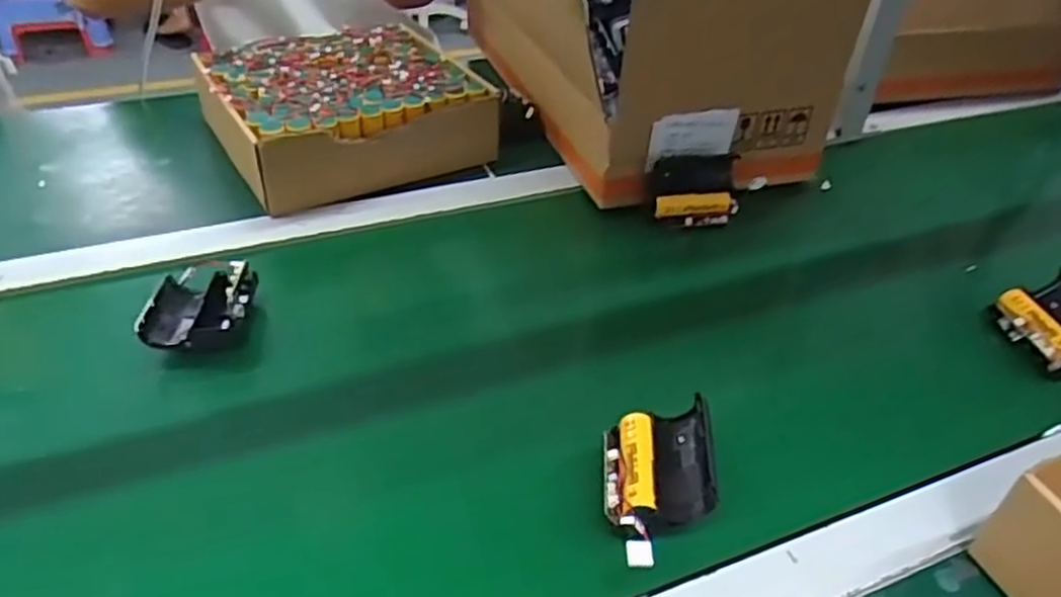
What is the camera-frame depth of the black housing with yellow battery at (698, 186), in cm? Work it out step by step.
Edges: (647, 190), (734, 190)
Physical size parallel to the image plane ≈ 8.1 cm
Size in the image = 734 − 647 = 87 px
Focal length ≈ 760 px
Distance = focal length × physical size / size in the image = 760 × 8.1 / 87 = 70.8 cm
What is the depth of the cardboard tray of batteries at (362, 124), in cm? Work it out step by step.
Edges: (220, 144), (483, 80)
Physical size parallel to the image plane ≈ 27.3 cm
Size in the image = √((483 − 220)² + (144 − 80)²) = 271 px
Distance = focal length × physical size / size in the image = 760 × 27.3 / 271 = 76.6 cm
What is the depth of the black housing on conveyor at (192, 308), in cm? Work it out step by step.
Edges: (143, 306), (252, 306)
Physical size parallel to the image plane ≈ 8.0 cm
Size in the image = 252 − 143 = 109 px
Distance = focal length × physical size / size in the image = 760 × 8.0 / 109 = 55.8 cm
